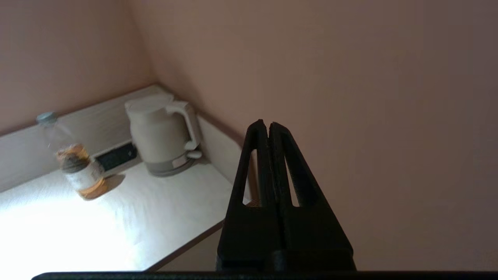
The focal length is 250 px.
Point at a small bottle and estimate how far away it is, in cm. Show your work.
Pixel: (82, 169)
Opposite edges: (44, 113), (99, 195)
Apparent size = √((99 - 44)² + (195 - 113)²) = 99 px
True size ≈ 23.0 cm
Distance from the camera = focal length · true size / apparent size = 250 · 23.0 / 99 = 58.1 cm
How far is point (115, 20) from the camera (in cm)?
71.9
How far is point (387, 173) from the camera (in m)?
0.26
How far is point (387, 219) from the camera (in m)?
0.29
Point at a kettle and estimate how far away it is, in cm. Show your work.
Pixel: (165, 131)
Opposite edges: (156, 94), (175, 173)
Apparent size = √((175 - 156)² + (173 - 94)²) = 81 px
True size ≈ 20.9 cm
Distance from the camera = focal length · true size / apparent size = 250 · 20.9 / 81 = 64.5 cm
